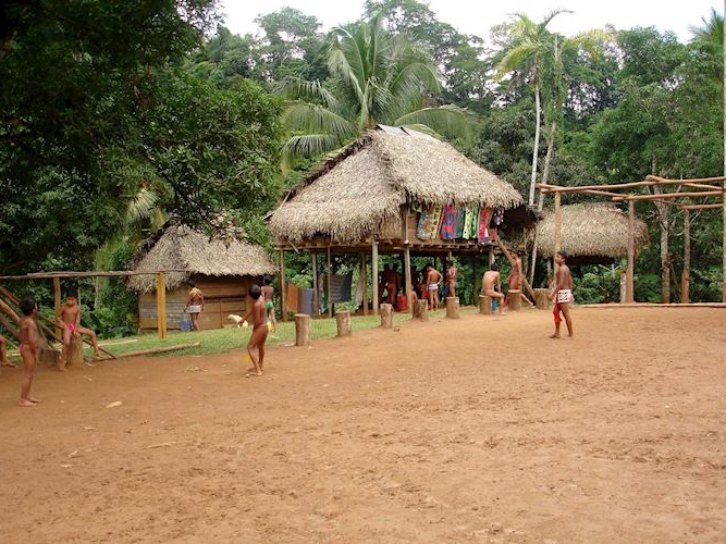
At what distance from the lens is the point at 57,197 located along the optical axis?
15.9 metres

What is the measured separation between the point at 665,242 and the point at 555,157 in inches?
287

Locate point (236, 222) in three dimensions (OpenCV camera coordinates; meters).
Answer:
(-2.11, -0.83, 11.92)

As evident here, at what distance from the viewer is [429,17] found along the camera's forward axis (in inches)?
1555

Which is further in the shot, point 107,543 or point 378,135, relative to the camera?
point 378,135

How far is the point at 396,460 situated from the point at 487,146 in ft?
82.7

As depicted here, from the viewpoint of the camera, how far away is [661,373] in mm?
8054

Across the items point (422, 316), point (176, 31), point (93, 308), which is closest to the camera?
point (176, 31)

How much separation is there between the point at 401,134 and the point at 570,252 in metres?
8.52

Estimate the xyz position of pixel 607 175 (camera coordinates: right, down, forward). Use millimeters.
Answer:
(8767, -3448, 25686)

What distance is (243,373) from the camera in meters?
9.43

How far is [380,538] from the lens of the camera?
3.82m

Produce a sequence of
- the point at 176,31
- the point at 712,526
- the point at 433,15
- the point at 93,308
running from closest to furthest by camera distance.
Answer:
the point at 712,526
the point at 176,31
the point at 93,308
the point at 433,15

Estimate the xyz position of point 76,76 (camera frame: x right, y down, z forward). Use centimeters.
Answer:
(-361, -246, 899)

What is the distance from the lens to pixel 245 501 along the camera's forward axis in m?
4.50

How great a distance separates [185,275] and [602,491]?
19.6m

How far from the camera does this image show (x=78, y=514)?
4.37 m

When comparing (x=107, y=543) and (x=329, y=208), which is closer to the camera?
(x=107, y=543)

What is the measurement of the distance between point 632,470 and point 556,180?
24394mm

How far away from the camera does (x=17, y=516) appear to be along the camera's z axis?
438cm

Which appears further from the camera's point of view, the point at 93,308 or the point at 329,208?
the point at 93,308

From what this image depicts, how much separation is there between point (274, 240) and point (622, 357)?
13.9 m

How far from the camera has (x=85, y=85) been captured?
919 cm
